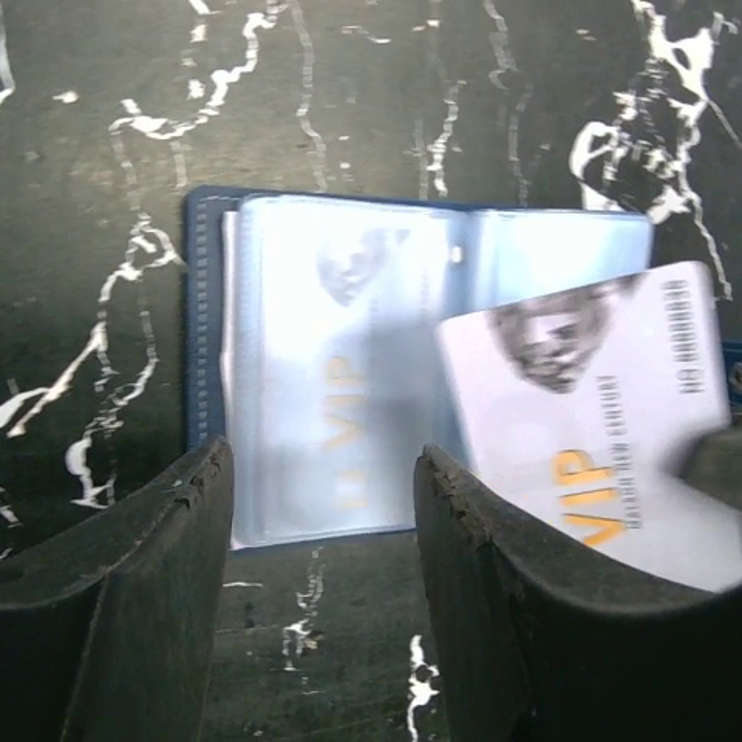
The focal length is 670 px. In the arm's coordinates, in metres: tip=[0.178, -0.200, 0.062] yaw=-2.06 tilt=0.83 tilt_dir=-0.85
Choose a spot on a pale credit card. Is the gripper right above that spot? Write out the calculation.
Pale credit card: at (586, 374)
Going straight down, the gripper lands at: (274, 428)
Gap right in the image ≈ 0.050 m
Gap up in the image ≈ 0.020 m
Image right, in the arm's axes = (cos(yaw), sin(yaw)) = (cos(-2.06), sin(-2.06)) = (-0.470, -0.883)
Image up, in the arm's axes = (-sin(yaw), cos(yaw)) = (0.883, -0.470)
Move = gap right × image right + gap up × image up = 0.050 × (-0.470, -0.883) + 0.020 × (0.883, -0.470) = (-0.006, -0.054) m
Goal = tip + move = (0.178, -0.200) + (-0.006, -0.054) = (0.172, -0.254) m
Distance to move = √((-0.006)² + (-0.054)²) = 0.054 m
Lined up (within 0.02 m)? 0.054 ≥ 0.02, so no
